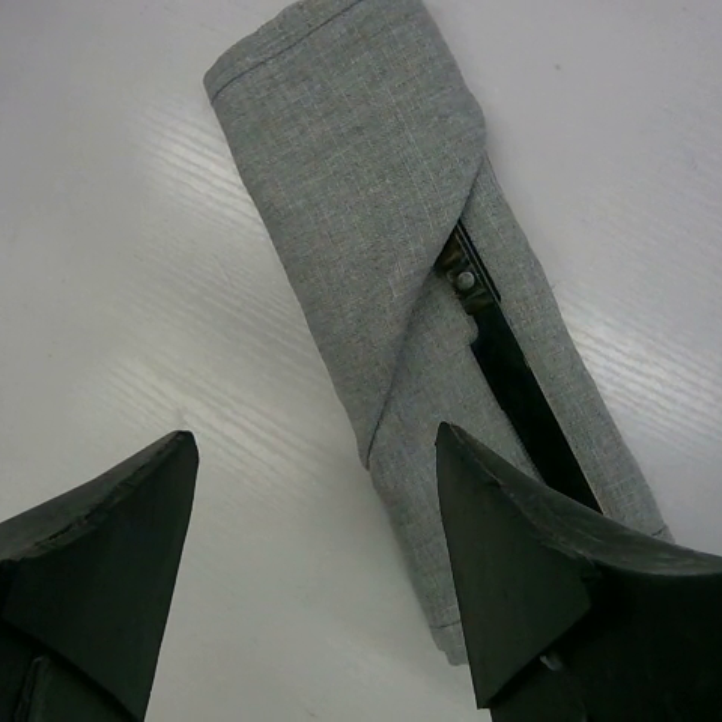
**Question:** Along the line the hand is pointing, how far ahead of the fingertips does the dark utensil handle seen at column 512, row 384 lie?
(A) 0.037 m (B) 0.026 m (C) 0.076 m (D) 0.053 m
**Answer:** D

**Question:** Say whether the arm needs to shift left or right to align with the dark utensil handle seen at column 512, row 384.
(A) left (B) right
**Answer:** B

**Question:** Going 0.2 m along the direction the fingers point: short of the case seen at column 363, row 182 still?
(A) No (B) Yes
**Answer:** A

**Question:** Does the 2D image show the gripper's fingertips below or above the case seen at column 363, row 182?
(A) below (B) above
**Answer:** A

